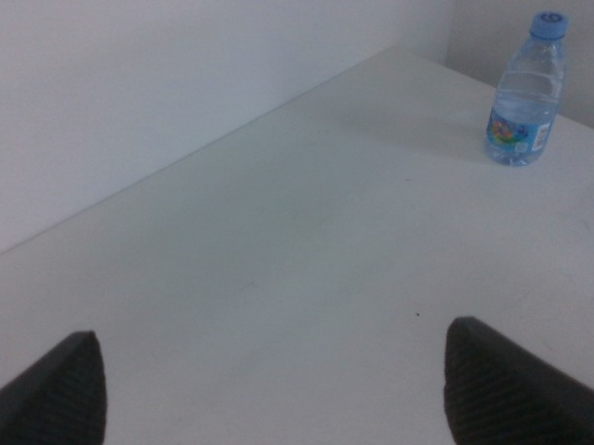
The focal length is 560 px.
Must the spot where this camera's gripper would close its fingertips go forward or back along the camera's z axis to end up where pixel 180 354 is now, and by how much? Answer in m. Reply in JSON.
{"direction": "forward", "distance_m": 0.377}

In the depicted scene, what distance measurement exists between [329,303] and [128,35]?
0.332 metres

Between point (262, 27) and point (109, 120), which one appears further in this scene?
point (262, 27)

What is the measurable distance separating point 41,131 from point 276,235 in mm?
260

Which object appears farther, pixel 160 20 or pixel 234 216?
pixel 234 216

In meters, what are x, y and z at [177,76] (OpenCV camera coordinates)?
(-0.133, -0.164, 0.619)

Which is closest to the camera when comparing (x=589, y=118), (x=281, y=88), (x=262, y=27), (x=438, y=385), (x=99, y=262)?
(x=438, y=385)

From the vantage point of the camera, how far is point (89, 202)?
62.2cm

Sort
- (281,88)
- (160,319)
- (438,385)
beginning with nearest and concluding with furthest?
1. (438,385)
2. (160,319)
3. (281,88)

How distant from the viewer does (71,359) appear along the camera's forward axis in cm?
10.0

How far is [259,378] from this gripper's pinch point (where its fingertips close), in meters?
0.370

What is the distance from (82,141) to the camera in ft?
1.892

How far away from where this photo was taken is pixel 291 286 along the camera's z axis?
548 mm

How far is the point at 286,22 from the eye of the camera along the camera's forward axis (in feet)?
2.272

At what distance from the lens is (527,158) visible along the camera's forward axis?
2.045 ft

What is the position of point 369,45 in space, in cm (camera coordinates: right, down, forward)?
(10.5, -26.0, 83.2)

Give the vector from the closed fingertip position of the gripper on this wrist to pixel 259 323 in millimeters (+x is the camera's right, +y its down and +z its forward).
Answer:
(-31, 62, 398)

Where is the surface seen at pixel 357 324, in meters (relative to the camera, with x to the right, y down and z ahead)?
(0.054, 0.092, 0.511)

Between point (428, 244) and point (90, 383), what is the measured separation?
1.645ft

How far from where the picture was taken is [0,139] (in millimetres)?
516

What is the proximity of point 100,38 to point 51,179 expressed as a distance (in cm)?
15.5

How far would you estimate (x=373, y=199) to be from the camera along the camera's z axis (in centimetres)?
63.3

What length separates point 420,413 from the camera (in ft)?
1.464

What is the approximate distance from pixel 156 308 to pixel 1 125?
8.85 inches

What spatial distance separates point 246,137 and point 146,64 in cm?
18.7

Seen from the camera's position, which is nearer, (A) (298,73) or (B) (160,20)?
(B) (160,20)

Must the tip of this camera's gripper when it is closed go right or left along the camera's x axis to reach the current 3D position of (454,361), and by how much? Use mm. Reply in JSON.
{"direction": "right", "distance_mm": 35}
